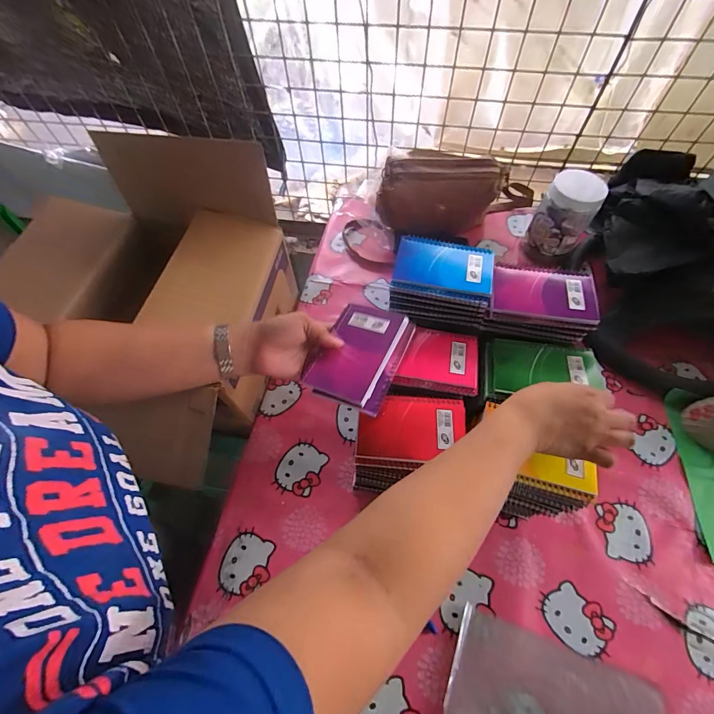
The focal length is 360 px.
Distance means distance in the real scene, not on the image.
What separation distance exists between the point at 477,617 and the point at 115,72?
123.0 cm

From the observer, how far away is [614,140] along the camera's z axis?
0.743m

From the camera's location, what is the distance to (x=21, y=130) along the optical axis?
929 mm

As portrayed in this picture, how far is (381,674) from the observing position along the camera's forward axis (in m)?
0.212

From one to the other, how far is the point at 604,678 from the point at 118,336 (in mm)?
708

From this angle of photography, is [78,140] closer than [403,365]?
No

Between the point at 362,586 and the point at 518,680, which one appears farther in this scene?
the point at 518,680

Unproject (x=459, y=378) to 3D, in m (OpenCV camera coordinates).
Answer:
(0.136, 0.028, 0.481)

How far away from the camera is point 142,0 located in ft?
2.240

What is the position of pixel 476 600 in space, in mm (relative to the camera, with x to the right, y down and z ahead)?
(164, 336, 502)

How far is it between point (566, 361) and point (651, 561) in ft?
1.034

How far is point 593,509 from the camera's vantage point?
54.5 cm

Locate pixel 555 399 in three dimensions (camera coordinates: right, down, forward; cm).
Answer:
(20.7, 4.4, 37.9)

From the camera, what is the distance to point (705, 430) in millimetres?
588

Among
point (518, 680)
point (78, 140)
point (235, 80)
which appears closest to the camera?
point (518, 680)

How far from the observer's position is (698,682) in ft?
1.476

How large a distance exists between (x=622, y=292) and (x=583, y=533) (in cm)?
43.9

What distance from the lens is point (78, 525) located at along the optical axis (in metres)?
0.237

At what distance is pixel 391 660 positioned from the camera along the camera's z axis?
0.218m

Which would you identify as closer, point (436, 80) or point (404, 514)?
point (404, 514)

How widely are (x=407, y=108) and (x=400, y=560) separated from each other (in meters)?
0.843

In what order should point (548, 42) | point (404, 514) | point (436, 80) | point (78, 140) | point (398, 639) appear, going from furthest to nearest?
1. point (78, 140)
2. point (436, 80)
3. point (548, 42)
4. point (404, 514)
5. point (398, 639)

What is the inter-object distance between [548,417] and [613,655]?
0.357 metres
